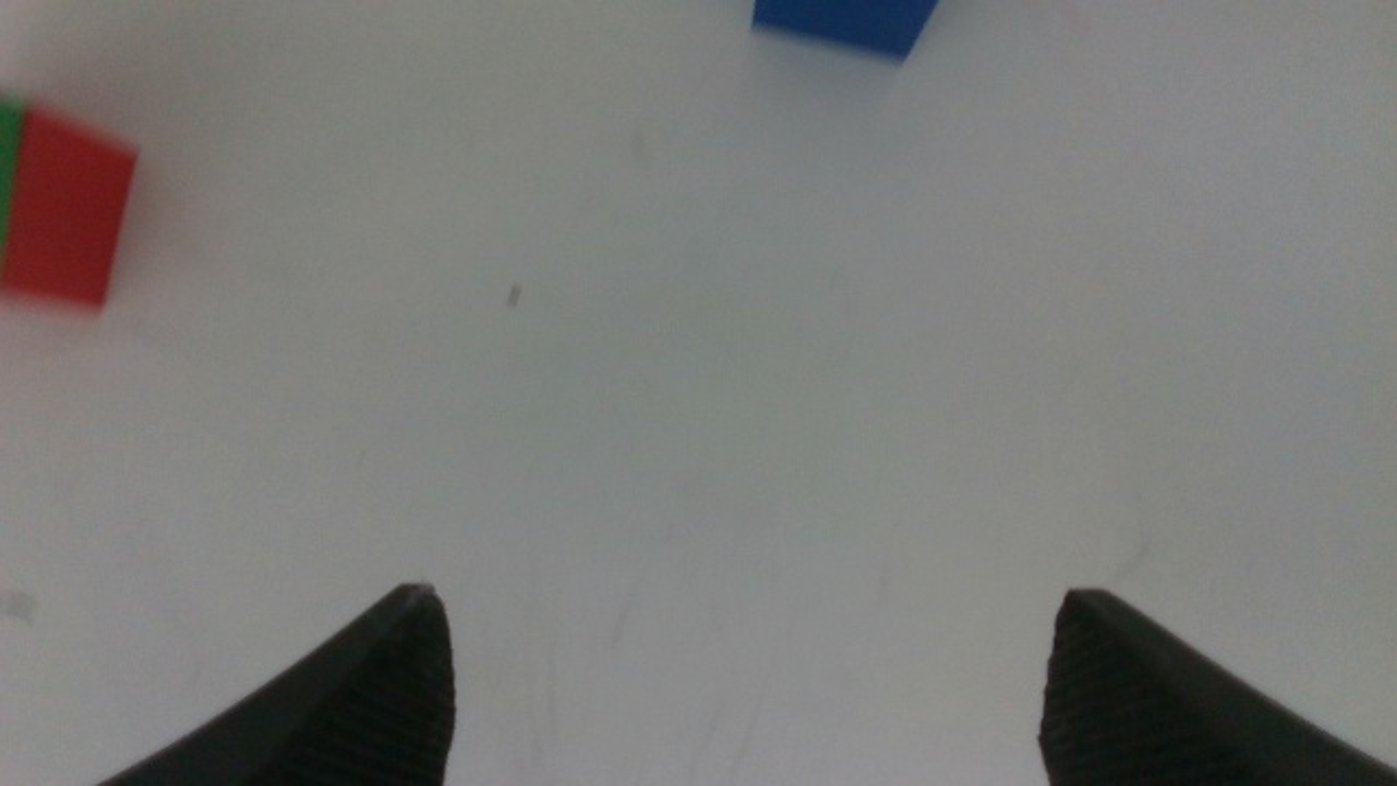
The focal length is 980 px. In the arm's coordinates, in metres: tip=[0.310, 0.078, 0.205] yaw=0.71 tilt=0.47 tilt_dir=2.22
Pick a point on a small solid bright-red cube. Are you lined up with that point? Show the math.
Small solid bright-red cube: pixel (75, 164)
Where the gripper would land: (701, 571)
Offset right in the image ≈ -0.185 m
Offset up in the image ≈ 0.121 m
Image right, in the arm's axes = (cos(yaw), sin(yaw)) = (cos(0.71), sin(0.71)) = (0.758, 0.652)
Image up, in the arm's axes = (-sin(yaw), cos(yaw)) = (-0.652, 0.758)
Move = offset right × image right + offset up × image up = -0.185 × (0.758, 0.652) + 0.121 × (-0.652, 0.758) = (-0.219, -0.029) m
New position = tip + move = (0.310, 0.078) + (-0.219, -0.029) = (0.091, 0.049) m
Distance to move = √((-0.219)² + (-0.029)²) = 0.221 m
Lined up (within 0.02 m)? 0.221 ≥ 0.02, so no
